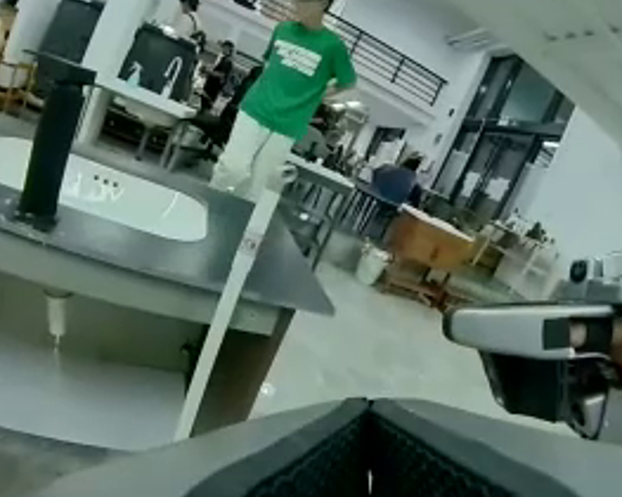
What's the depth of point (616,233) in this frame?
313.9 cm

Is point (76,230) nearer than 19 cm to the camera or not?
no

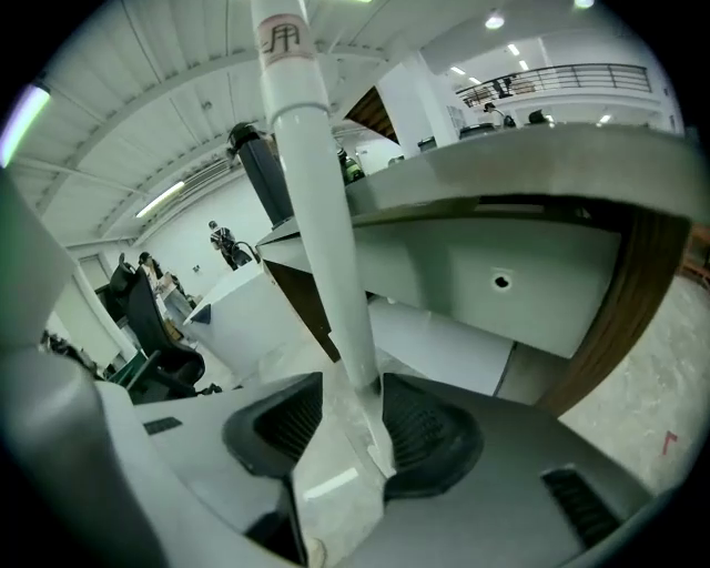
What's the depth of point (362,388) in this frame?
9.1 cm

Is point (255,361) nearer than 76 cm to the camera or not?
no

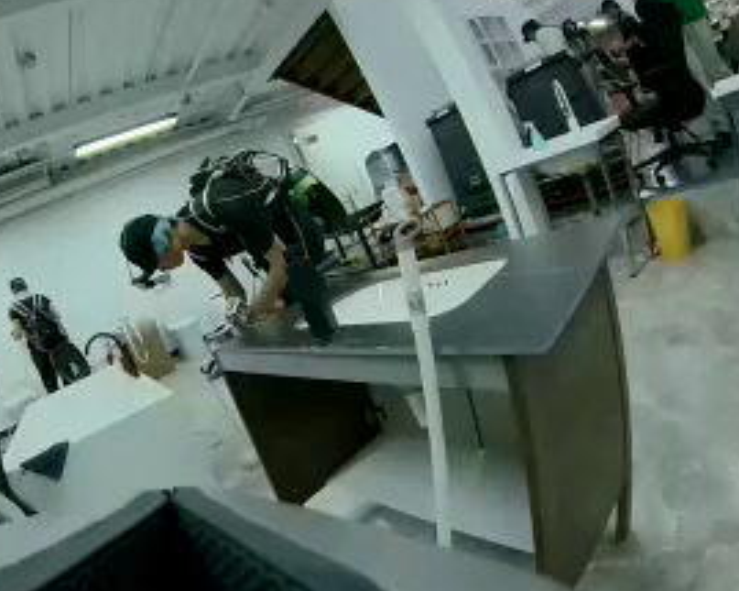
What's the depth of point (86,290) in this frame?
362.2 cm

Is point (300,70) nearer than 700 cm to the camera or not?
yes

